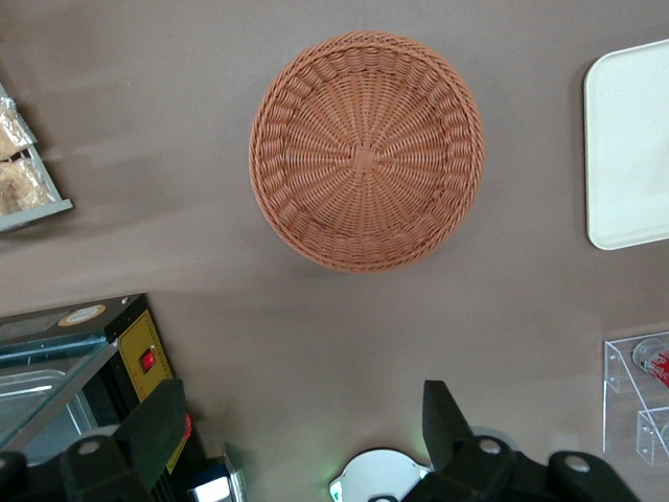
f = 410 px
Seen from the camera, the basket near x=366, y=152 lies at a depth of 54.5 cm.
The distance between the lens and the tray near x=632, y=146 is 54.9 cm.
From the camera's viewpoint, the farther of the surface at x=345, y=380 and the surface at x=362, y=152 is the surface at x=345, y=380.
